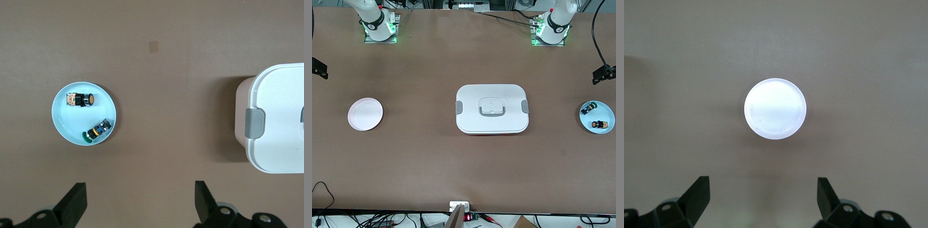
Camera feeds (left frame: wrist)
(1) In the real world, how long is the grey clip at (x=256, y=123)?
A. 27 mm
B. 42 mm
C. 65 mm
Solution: C
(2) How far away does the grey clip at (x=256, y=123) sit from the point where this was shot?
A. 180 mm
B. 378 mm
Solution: B
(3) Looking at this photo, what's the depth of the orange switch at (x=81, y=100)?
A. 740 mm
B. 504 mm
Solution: B
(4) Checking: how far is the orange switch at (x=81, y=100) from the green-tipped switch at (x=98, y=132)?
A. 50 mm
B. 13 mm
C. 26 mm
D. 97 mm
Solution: D
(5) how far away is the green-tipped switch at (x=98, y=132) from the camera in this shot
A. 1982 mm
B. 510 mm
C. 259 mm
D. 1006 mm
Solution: B
